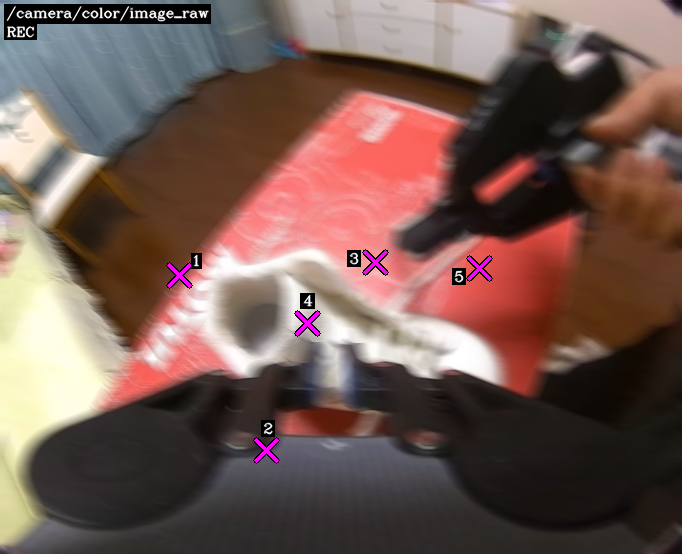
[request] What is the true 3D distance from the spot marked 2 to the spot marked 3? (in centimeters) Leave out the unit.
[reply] 28.5
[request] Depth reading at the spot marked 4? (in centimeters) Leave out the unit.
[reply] 17.2
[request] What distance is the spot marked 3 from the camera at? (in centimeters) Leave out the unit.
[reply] 33.1
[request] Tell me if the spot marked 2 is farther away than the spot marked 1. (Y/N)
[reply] N.
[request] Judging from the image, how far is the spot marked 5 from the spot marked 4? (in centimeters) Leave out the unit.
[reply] 22.1
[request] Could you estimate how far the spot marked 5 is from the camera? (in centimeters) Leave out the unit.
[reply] 31.1
